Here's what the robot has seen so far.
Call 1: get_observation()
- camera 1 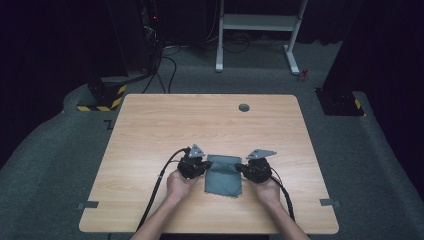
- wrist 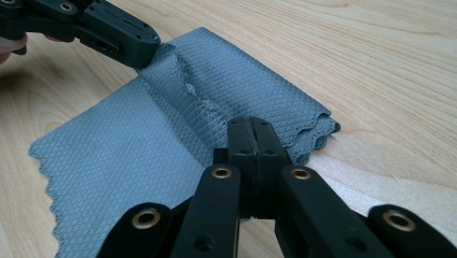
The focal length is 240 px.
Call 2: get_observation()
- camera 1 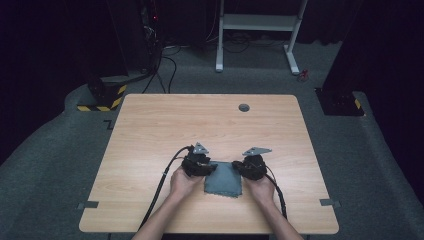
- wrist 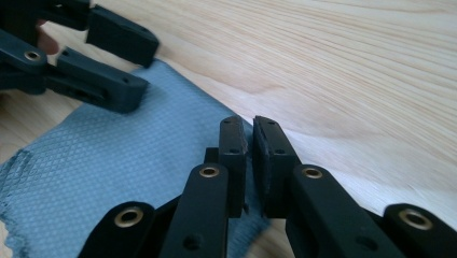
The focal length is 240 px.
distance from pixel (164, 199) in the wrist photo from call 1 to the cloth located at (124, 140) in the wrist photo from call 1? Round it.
2 inches
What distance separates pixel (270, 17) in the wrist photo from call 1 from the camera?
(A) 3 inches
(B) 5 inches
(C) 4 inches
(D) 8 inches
(D)
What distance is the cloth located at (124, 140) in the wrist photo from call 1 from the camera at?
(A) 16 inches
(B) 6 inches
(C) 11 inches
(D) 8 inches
(B)
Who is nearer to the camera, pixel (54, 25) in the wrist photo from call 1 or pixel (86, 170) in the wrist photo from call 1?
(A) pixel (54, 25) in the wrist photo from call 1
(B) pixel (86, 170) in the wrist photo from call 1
(A)
